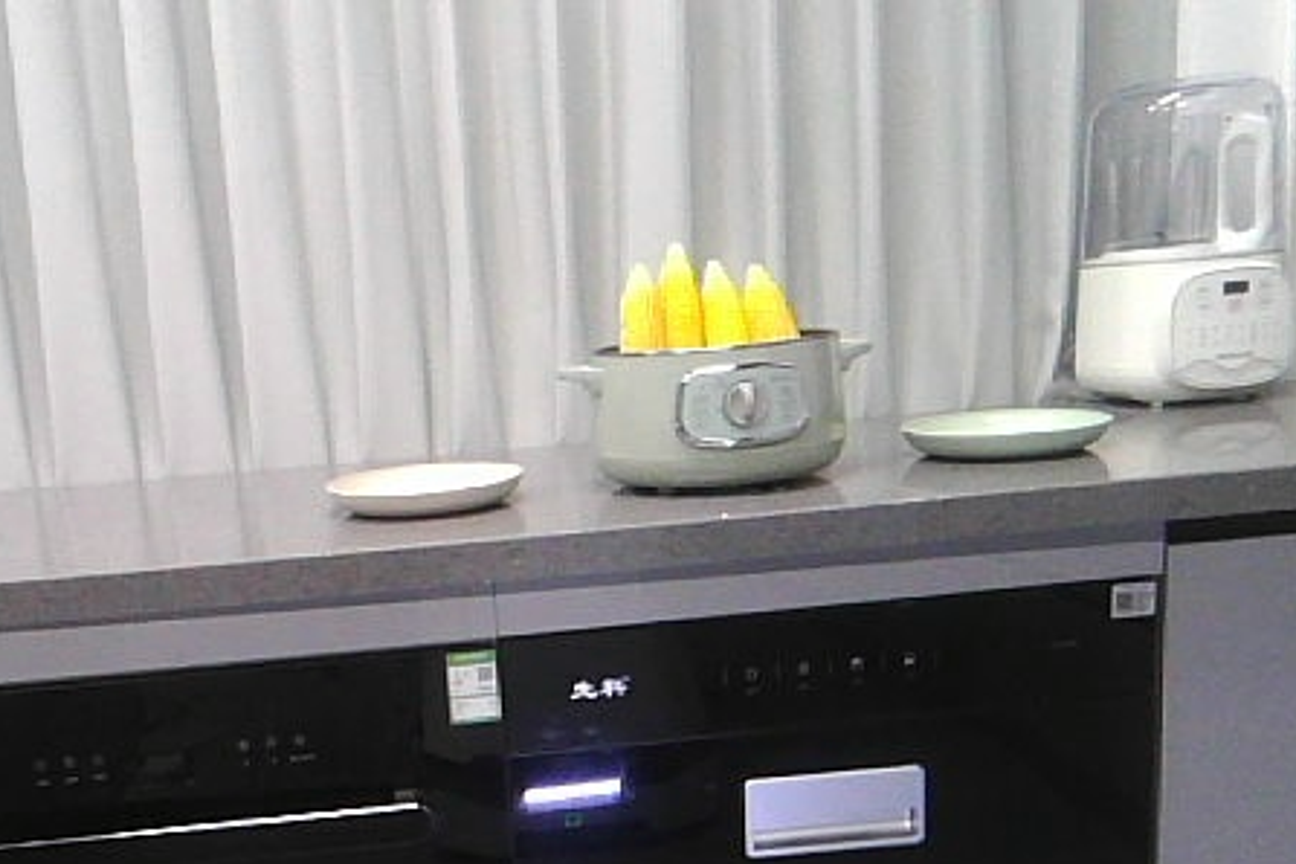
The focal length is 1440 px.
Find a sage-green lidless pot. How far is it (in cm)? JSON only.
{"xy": [714, 421], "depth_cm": 128.4}
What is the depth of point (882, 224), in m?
1.766
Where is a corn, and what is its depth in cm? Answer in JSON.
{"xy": [717, 305], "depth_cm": 145.6}
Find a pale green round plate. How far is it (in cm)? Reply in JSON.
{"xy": [1010, 433], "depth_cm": 137.8}
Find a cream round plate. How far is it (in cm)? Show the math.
Position in the image: (424, 488)
Edges: (326, 489), (517, 489)
Span in pixels = 517 - 326 = 191 px
True span ~ 19.6 cm
Distance from the camera = focal length * true span / span in pixels = 1440 * 19.6 / 191 = 147.8 cm
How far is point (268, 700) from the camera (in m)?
1.244
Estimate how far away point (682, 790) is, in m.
1.284
